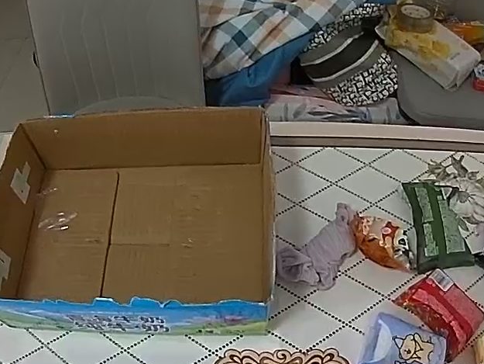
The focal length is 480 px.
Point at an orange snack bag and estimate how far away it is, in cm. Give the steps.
Location: (380, 241)
Opposite edges: (353, 236), (410, 249)
Apparent size = sqrt((410 - 353)^2 + (249 - 236)^2) = 58 px
Physical size: about 7.5 cm
Depth = focal length * physical size / apparent size = 480 * 7.5 / 58 = 62.1 cm
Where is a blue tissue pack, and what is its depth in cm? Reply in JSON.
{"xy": [404, 351], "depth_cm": 49.7}
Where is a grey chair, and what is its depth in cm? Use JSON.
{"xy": [113, 28], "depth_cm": 95.7}
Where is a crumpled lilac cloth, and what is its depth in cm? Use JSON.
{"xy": [317, 253], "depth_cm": 59.3}
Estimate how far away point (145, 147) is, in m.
0.626
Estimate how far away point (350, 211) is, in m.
0.618
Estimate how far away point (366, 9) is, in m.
1.097
